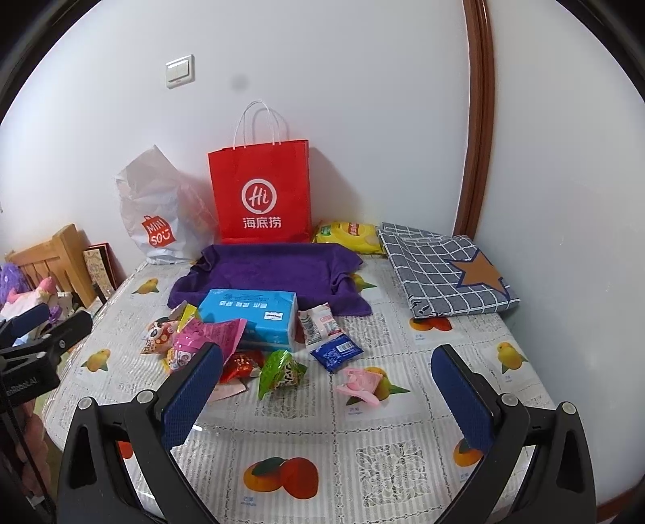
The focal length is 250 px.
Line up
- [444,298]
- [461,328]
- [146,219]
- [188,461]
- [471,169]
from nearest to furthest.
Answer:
[188,461] → [461,328] → [444,298] → [146,219] → [471,169]

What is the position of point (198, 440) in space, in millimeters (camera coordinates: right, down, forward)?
(-158, 205, 225)

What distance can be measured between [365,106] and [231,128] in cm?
34.4

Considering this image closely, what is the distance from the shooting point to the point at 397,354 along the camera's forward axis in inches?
13.92

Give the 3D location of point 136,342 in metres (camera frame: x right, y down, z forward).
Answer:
(-0.353, 0.127, 0.348)

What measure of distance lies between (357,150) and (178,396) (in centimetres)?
63.7

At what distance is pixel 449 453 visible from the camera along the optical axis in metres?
0.213

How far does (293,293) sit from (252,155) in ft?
1.043

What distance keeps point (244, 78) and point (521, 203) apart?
2.370 ft

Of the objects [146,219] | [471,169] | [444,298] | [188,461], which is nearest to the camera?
[188,461]

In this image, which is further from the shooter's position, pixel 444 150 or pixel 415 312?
pixel 444 150

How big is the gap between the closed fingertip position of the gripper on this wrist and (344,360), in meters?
0.221

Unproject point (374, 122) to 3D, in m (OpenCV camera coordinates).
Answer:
(0.120, -0.383, 0.533)

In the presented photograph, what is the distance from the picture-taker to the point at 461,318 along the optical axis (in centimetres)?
41.3

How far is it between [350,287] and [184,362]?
310 millimetres

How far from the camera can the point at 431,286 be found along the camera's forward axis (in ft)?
1.518

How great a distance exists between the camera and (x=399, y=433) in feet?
0.803

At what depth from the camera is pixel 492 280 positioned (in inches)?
18.39

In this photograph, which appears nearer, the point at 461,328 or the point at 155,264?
the point at 461,328

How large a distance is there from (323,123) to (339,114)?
0.149 ft

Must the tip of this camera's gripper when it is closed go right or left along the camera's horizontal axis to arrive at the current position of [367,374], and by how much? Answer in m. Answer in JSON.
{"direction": "right", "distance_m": 0.054}

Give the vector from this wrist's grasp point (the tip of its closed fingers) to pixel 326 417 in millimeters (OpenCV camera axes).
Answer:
(-2, 137, 137)

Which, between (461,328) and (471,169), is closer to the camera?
(461,328)

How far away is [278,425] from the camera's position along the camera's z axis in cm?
25.5

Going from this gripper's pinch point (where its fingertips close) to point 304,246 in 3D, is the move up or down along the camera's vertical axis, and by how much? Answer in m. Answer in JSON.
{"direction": "up", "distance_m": 0.103}

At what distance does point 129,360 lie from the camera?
311 mm

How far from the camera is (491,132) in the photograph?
47.5cm
